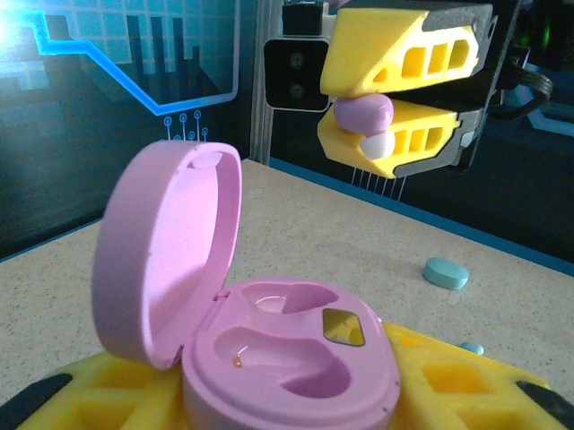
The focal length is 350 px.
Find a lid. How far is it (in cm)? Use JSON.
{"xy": [166, 288], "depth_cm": 7.1}
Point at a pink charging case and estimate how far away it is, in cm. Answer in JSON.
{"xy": [262, 365], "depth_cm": 6.4}
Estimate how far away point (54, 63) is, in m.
0.46
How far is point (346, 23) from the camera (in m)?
0.12
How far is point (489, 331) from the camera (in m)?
0.44
